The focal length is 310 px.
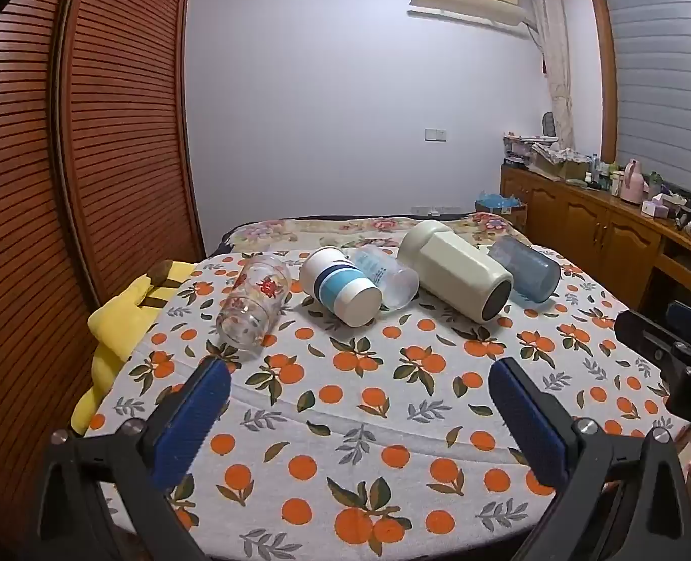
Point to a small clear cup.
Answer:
[389,276]

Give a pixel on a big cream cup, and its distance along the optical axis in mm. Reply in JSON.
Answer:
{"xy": [457, 269], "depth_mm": 328}

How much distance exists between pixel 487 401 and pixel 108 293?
873mm

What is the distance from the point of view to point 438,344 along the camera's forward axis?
309 mm

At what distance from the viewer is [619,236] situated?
3.490 ft

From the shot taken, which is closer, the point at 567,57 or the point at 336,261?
the point at 336,261

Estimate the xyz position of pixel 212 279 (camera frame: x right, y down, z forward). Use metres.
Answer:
(-0.204, 0.000, 0.446)

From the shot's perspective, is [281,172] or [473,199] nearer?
[281,172]

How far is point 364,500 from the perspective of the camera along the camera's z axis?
167 millimetres

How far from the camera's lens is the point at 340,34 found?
1.660 meters

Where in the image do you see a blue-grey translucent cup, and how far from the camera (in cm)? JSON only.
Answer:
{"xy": [530, 269], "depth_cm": 35.4}

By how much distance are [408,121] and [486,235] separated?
3.870ft

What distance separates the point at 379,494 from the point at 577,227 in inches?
71.95

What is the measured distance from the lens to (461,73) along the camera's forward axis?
1808mm

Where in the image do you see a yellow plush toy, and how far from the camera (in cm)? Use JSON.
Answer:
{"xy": [122, 319], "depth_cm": 45.5}

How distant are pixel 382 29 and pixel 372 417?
236.8cm

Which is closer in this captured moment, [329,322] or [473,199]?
[329,322]

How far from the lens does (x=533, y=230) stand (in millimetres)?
1824

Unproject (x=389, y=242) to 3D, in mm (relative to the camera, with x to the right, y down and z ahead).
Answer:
(181, -157, 1277)

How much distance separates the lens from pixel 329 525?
15.1cm

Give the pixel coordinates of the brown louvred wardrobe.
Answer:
(86, 138)

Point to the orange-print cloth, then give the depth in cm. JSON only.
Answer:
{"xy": [363, 420], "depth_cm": 23.0}

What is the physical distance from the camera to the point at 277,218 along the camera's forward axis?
2.281 meters
